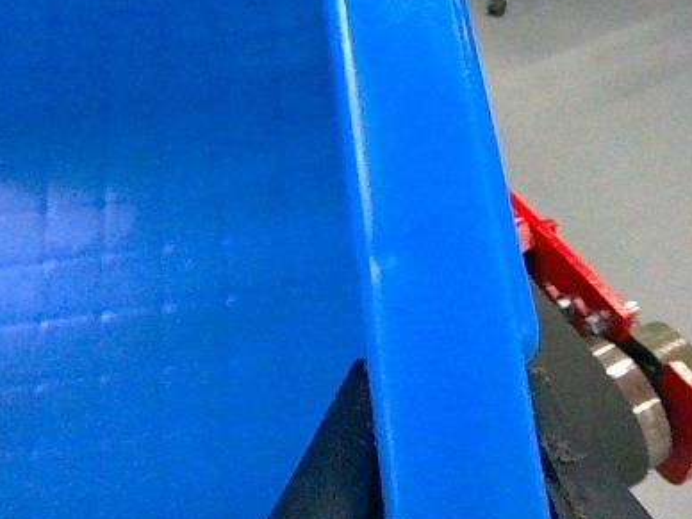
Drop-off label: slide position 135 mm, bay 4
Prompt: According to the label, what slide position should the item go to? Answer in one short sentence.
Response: It should go to the 135 mm slide position.

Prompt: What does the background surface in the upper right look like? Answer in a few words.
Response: A plain, light grey surface

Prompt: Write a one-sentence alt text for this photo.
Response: A close-up of a glossy blue plastic object with a raised edge, with red and metal machine parts behind it.

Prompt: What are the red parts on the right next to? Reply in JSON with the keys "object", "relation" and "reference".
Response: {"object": "red parts", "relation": "next to", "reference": "shiny round metal parts"}

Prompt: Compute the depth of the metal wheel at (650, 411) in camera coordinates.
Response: 17.4 inches

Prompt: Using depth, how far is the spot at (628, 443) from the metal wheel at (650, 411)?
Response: 1.5 inches

